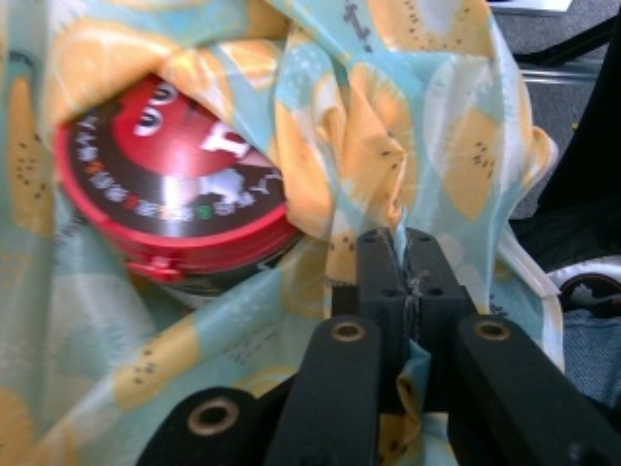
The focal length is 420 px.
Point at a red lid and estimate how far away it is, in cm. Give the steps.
Pixel: (171, 183)
Edges: (115, 241), (236, 132)
Size in the image = sqrt((236 - 115)**2 + (241 - 132)**2) = 163 px
Physical size ~ 3.6 cm
Depth = focal length * physical size / size in the image = 420 * 3.6 / 163 = 9.3 cm
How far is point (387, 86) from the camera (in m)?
0.104
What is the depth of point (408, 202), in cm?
11.0
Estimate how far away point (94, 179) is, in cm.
9.3
